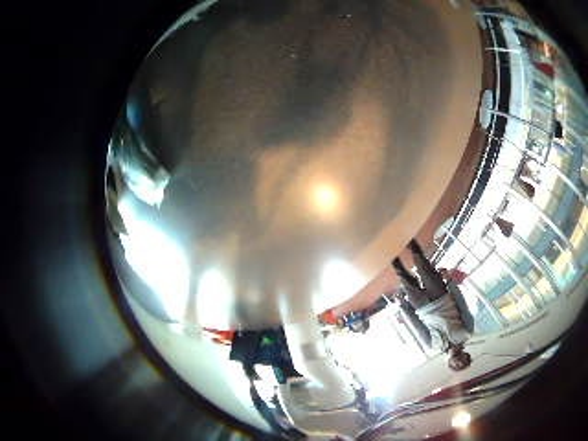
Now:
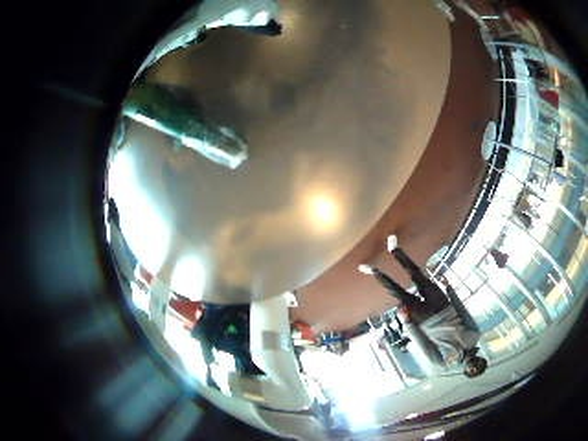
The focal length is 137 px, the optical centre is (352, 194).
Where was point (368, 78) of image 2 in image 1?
[403, 100]
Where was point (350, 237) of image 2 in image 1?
[377, 269]
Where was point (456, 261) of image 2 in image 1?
[462, 232]
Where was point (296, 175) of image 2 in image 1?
[317, 248]
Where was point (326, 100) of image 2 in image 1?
[342, 153]
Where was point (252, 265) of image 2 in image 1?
[284, 309]
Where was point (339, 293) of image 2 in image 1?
hidden
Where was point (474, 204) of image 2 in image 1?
[476, 175]
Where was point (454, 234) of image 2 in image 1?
[459, 205]
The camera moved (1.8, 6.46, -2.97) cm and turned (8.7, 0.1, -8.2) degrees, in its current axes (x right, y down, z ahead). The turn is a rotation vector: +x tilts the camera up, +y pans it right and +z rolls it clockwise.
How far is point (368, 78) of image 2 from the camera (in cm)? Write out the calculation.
Same point in image 1: (403, 100)
Lens distortion: too large to triangulate
Depth ≈ 9.4 cm
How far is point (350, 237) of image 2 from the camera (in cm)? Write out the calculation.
Same point in image 1: (377, 269)
Lens distortion: too large to triangulate
Depth ≈ 17.0 cm
